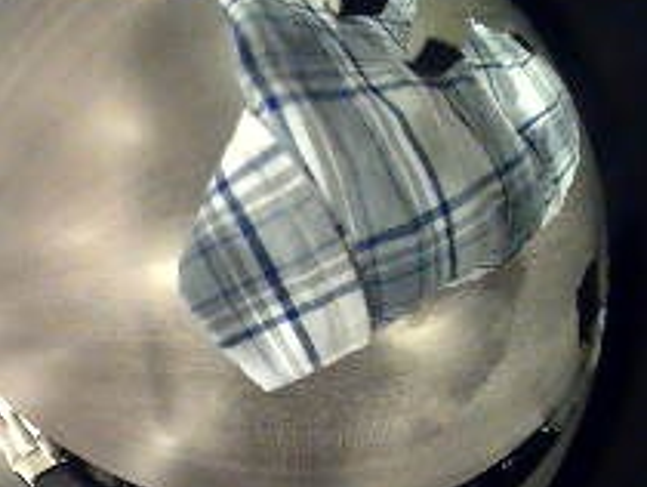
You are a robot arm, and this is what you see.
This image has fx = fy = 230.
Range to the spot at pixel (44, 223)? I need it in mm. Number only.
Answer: 84
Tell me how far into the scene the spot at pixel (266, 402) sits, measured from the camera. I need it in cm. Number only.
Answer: 12.1
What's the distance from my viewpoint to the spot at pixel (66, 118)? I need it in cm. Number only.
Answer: 7.9
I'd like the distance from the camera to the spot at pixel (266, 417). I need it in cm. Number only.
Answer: 12.3
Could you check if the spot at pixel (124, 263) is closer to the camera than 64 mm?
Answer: no
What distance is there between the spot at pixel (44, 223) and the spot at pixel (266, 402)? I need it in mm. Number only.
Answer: 212
